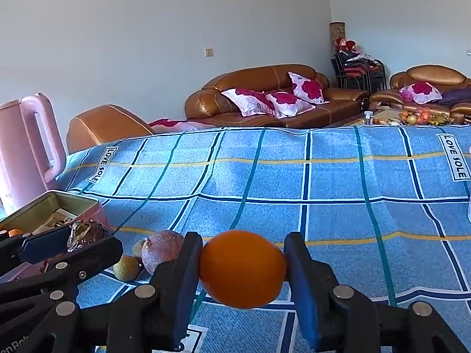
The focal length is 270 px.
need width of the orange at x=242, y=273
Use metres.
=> 0.04
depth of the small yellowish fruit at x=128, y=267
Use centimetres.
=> 23
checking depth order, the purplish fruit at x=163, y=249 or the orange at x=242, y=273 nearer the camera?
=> orange
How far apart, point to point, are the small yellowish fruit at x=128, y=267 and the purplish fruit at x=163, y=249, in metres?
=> 0.05
